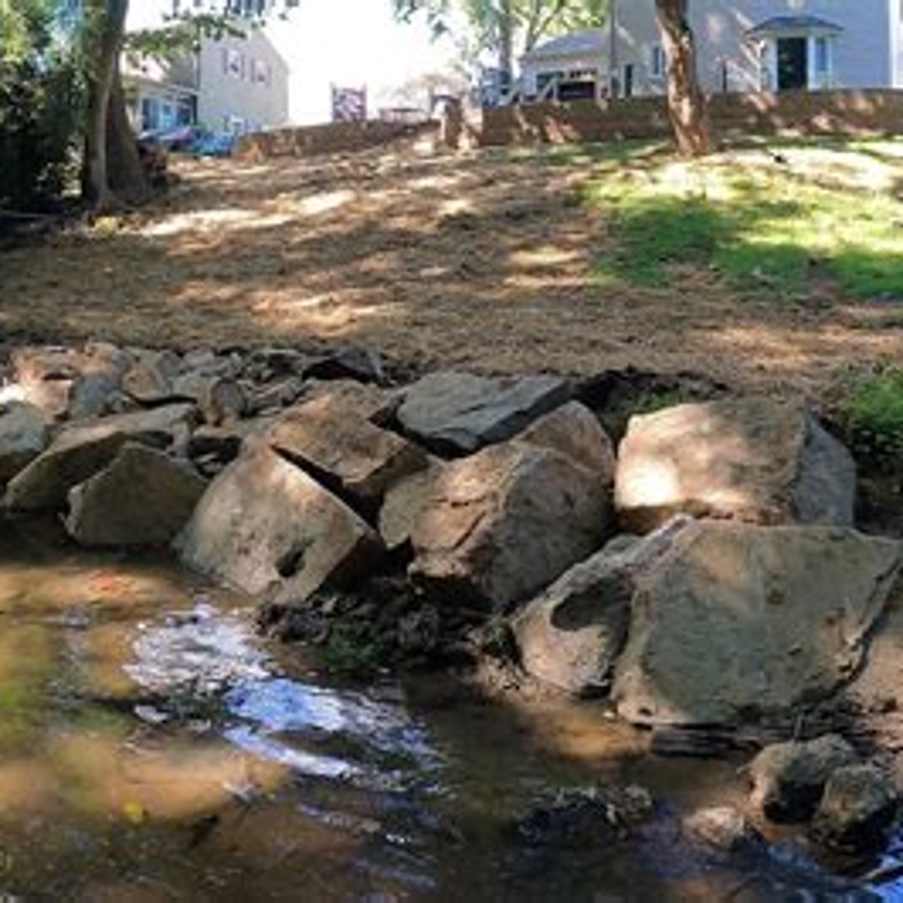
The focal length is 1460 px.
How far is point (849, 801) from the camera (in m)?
4.28
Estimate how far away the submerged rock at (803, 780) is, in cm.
445.3
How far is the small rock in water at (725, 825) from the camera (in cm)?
436.3
